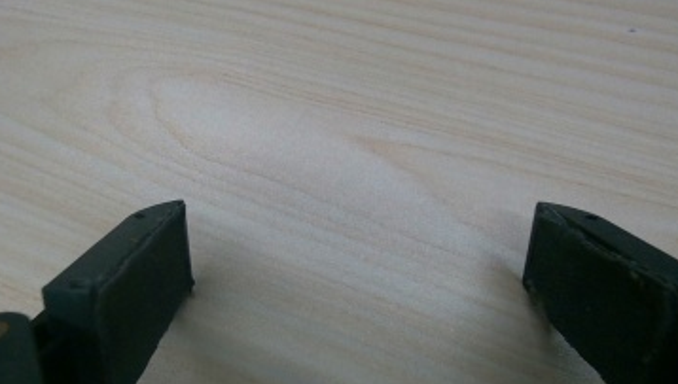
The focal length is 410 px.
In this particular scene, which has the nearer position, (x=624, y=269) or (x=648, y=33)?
(x=624, y=269)

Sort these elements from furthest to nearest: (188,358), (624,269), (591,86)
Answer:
(591,86) > (188,358) > (624,269)

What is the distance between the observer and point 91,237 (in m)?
0.105

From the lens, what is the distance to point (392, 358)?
0.307 ft

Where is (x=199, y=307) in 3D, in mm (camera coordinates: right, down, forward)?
(-34, 28, 97)

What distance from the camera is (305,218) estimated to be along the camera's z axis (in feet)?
0.360

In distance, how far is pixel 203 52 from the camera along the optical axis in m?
0.139

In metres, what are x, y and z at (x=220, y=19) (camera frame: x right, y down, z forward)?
(-0.043, -0.062, 0.147)

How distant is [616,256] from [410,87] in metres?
0.081

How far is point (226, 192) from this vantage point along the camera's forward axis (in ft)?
0.370

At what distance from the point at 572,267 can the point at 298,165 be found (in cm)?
7.1

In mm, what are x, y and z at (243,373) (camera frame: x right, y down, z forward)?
(-21, 41, 90)

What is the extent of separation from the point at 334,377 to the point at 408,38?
112mm

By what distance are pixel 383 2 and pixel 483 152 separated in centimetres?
7.1

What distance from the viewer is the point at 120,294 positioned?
2.32 inches

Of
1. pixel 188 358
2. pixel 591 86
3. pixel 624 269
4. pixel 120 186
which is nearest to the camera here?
pixel 624 269

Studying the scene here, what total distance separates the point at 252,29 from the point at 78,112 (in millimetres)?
64

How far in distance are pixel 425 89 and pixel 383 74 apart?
0.014 m

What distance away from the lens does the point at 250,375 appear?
9.0 centimetres

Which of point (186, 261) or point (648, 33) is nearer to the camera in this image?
point (186, 261)

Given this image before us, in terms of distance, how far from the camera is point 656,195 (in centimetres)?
11.7

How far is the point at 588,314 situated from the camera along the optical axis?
0.244ft

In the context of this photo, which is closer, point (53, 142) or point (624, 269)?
point (624, 269)
